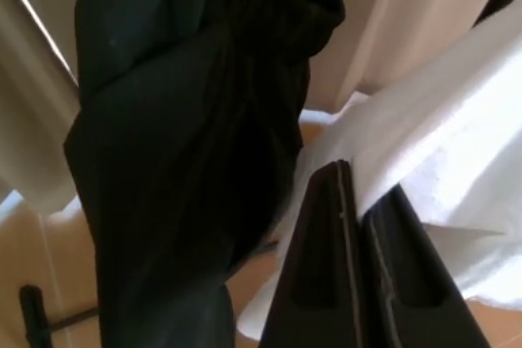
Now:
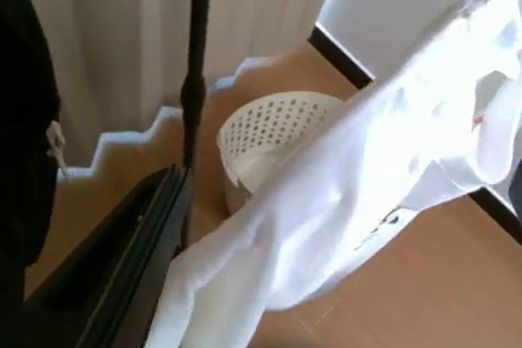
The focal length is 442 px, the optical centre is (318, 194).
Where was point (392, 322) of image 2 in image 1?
out of view
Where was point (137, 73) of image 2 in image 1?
[351, 53]
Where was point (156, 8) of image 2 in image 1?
out of view
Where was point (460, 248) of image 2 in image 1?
out of view
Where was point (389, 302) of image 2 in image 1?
out of view
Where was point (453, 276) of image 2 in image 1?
out of view
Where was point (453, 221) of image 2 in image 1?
out of view
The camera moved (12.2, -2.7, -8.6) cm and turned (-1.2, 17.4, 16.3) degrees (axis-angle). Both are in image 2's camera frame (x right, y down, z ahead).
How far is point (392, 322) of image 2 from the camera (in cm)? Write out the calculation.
Same point in image 1: out of view, so can't triangulate
Depth ≈ 134.6 cm
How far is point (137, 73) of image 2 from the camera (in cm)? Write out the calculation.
Same point in image 1: (351, 53)
Lens distortion: small
Without the rotation = (351, 53) rotated by (1.2, -17.4, -16.3) degrees = (172, 53)
Disparity in x = 172 - 137 = 35 px
Pixels from centre = 172 - 318 = -146 px
Depth = (focal length · move right - pixels from centre · move ahead) / disparity = (442 · 12.2 - (-146) · (-8.6)) / 35 = (5392.4 - 1255.6) / 35 = 4136.8 / 35 = 118.2 cm
